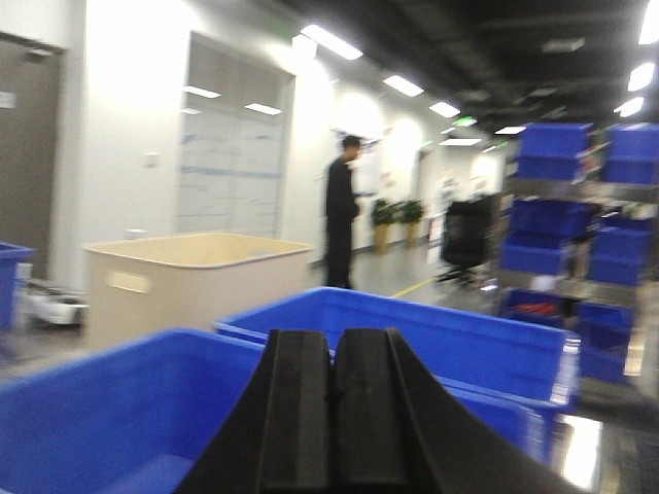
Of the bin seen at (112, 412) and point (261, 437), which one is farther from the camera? bin seen at (112, 412)
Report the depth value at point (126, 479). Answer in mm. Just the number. 537
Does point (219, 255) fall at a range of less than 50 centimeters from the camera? No.
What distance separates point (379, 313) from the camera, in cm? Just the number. 87.8
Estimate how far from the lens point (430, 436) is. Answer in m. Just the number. 0.079
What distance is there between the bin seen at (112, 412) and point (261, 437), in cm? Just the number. 50.3
